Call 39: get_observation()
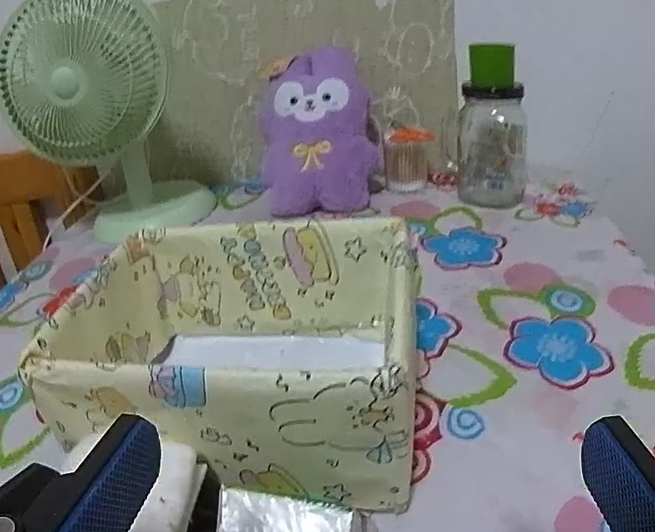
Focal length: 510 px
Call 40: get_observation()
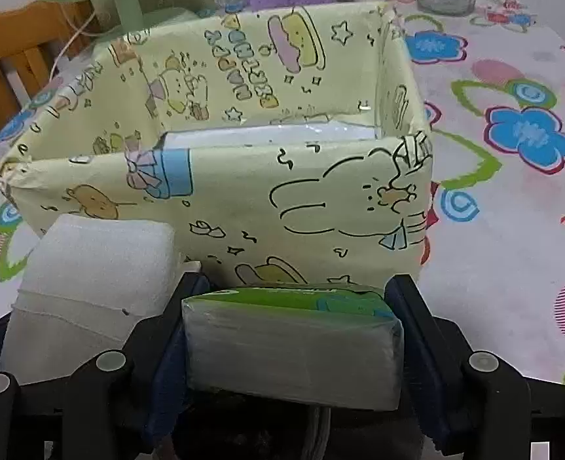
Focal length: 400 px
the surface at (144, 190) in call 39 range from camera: 63.3 cm
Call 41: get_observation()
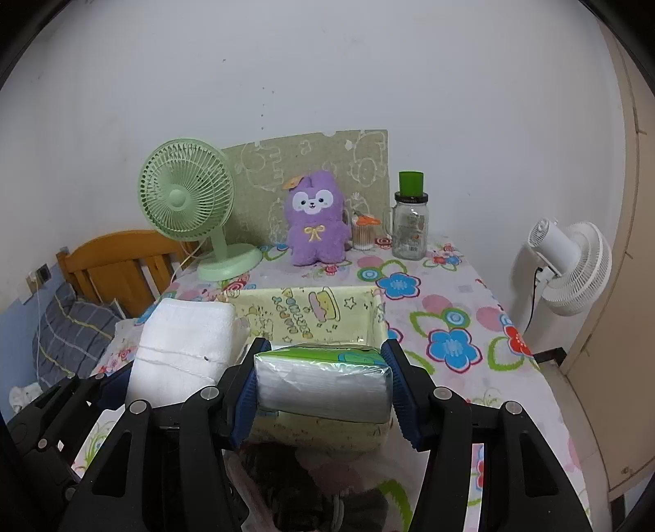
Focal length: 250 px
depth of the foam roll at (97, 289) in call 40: 12.1 cm
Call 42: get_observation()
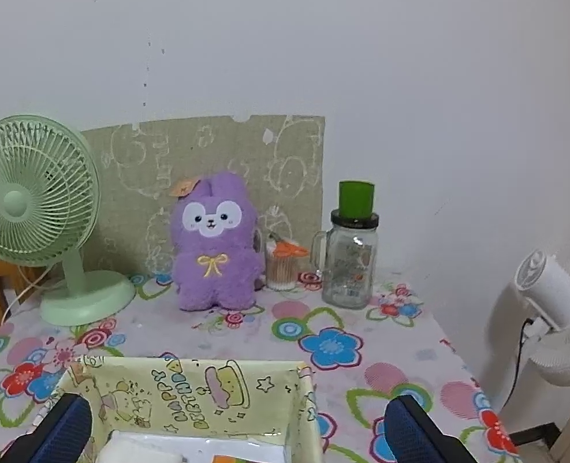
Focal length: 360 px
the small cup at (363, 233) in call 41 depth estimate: 57.2 cm
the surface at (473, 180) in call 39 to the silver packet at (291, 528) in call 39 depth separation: 39.3 cm
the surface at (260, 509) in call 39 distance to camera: 17.7 cm
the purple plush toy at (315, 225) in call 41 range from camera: 52.6 cm
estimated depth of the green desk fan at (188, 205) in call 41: 40.8 cm
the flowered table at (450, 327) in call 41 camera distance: 33.9 cm
